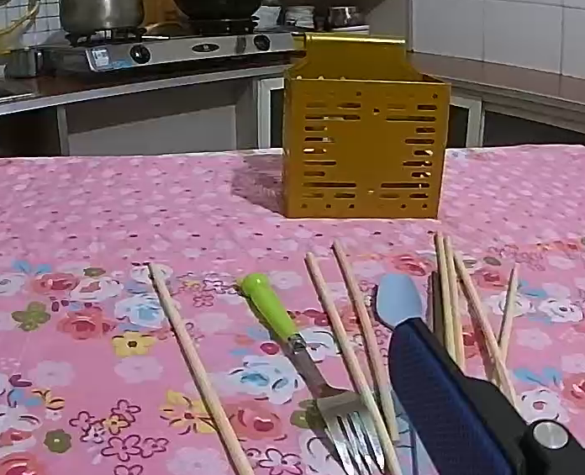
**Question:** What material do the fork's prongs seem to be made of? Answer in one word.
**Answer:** Metal

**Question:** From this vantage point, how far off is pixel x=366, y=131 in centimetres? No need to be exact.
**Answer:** 46 centimeters.

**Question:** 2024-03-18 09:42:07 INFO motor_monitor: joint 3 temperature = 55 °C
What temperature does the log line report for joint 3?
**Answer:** The log line reports 55 °C for joint 3.

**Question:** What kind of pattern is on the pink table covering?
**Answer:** A flower print

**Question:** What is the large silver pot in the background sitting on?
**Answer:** On the stove

